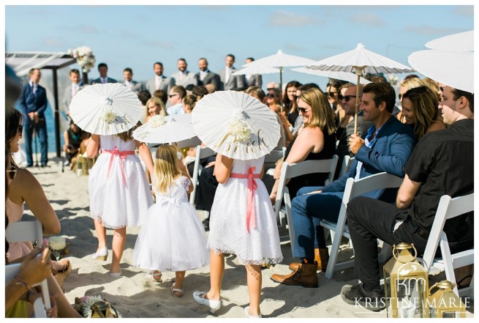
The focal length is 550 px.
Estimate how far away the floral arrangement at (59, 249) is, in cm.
540.6
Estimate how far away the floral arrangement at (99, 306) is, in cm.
310.7
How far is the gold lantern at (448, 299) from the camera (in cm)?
297.9
